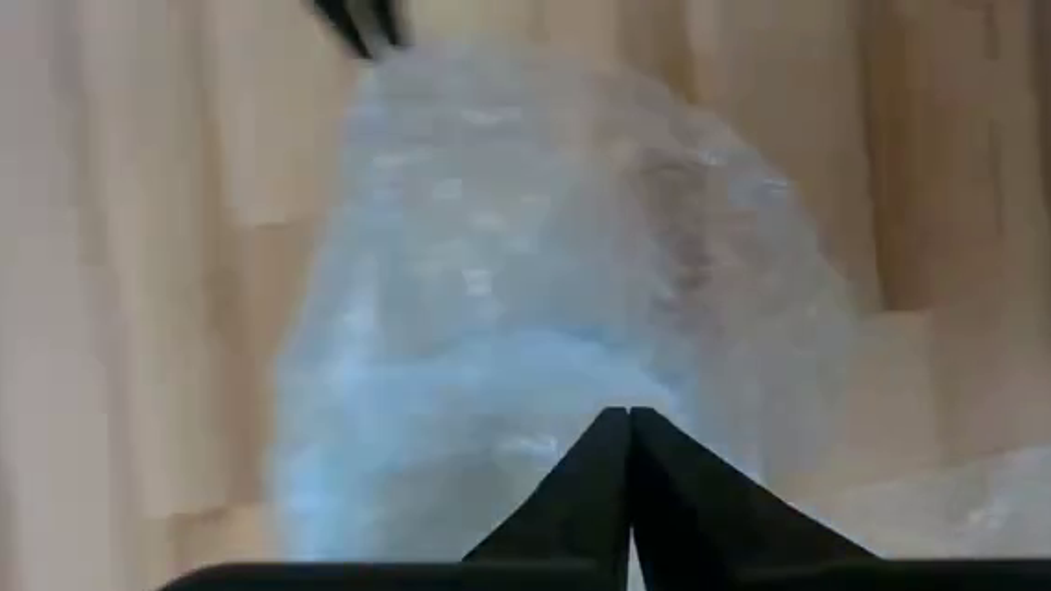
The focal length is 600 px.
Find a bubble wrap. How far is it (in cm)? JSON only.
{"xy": [573, 268], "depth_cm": 22.4}
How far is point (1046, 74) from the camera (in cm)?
24.2
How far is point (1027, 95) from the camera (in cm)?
24.2
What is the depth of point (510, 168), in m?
0.221
